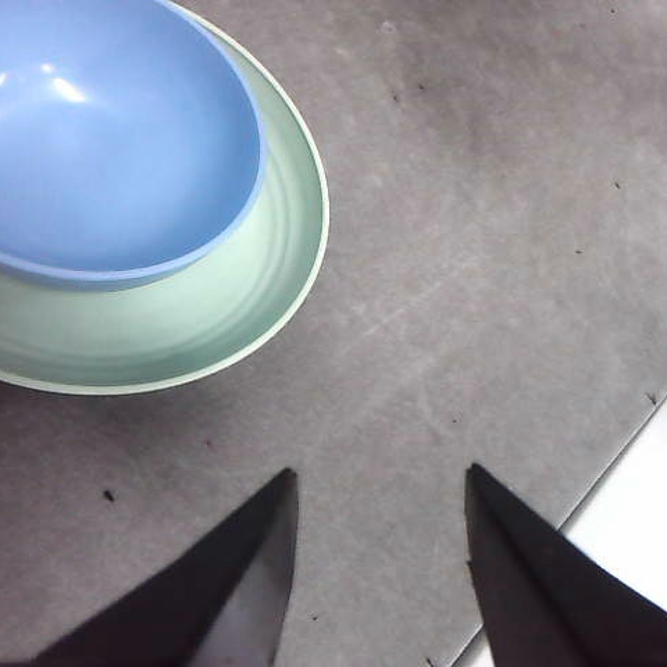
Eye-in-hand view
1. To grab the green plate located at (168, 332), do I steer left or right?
left
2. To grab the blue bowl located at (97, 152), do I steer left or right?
left
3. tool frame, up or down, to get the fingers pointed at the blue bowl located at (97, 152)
up
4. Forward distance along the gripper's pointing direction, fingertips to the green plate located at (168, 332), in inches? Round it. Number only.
6
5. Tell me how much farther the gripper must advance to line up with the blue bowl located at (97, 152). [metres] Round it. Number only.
0.20
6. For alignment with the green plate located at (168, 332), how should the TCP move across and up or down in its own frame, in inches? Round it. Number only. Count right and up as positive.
-4, -1
